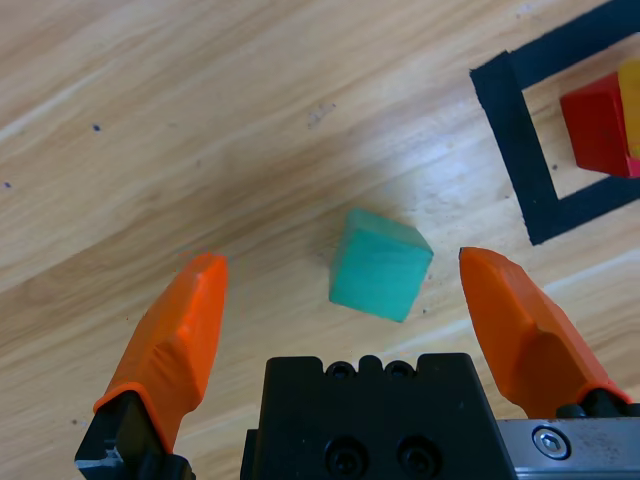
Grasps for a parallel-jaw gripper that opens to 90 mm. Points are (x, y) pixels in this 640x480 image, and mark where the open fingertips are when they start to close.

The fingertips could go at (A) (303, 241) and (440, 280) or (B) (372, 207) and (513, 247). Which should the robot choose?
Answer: A

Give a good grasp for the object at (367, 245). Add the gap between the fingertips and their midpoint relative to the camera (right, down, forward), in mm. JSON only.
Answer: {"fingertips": [[319, 238], [428, 272]], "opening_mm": 63, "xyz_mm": [31, 7, 217]}

